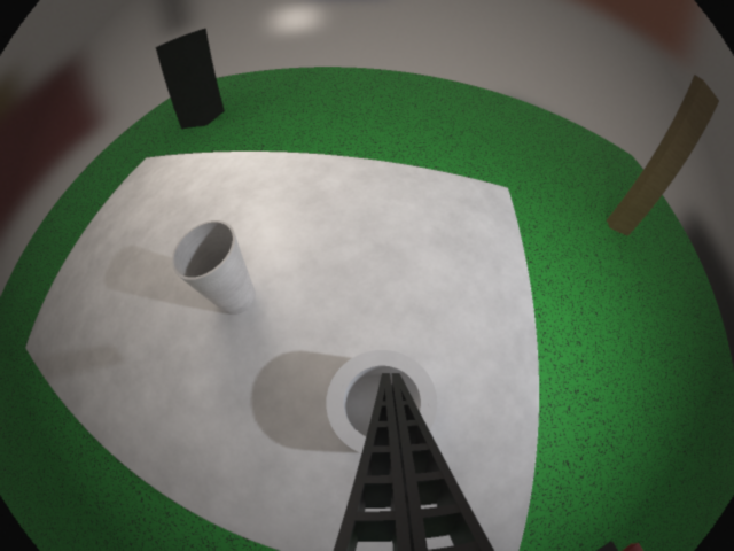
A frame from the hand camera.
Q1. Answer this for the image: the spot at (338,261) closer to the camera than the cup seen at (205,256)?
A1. no

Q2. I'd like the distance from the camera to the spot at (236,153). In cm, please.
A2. 55.3 centimetres

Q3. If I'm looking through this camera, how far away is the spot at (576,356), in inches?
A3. 39.9 inches

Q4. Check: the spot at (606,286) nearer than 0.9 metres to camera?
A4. no

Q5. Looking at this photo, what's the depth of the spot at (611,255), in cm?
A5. 140.6 centimetres

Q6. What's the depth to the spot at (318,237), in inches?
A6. 16.1 inches

